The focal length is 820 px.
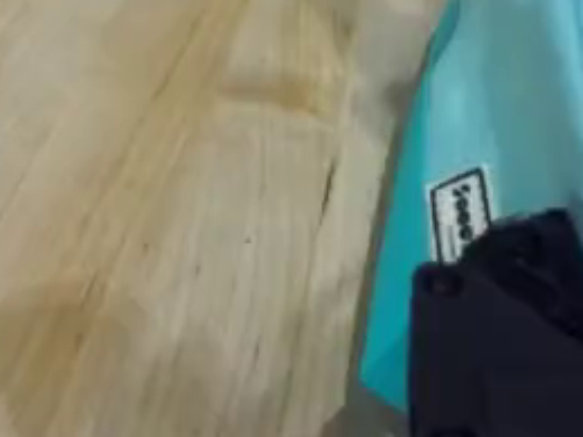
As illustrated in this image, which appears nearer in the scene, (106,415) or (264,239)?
(106,415)

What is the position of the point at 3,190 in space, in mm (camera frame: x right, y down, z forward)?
(-84, -9, 255)

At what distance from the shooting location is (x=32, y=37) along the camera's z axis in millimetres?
301

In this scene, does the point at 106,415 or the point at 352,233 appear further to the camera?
the point at 352,233

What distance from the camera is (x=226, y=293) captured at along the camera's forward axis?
0.246 m

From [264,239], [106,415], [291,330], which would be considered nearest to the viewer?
[106,415]

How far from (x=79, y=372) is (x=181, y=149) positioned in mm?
87

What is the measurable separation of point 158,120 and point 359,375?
0.114 meters

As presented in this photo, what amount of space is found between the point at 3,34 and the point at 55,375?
137mm

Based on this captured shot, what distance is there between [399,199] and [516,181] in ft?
0.154

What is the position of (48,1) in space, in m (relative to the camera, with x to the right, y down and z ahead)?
(-0.090, -0.081, 0.316)

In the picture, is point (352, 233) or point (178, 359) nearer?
point (178, 359)

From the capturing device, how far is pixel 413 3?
0.371m

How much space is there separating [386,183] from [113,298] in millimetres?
103

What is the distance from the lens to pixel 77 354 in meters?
0.225

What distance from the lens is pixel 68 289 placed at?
0.237 metres

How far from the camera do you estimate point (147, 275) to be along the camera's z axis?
245 millimetres

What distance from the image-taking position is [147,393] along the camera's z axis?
22.1 cm

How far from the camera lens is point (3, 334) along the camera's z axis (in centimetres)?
22.5

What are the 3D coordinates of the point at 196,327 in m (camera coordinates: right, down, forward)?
(-0.026, 0.030, 0.237)

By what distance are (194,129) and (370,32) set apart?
103 mm

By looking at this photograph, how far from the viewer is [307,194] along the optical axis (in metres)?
0.278

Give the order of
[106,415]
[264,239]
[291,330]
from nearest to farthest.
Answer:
[106,415] → [291,330] → [264,239]
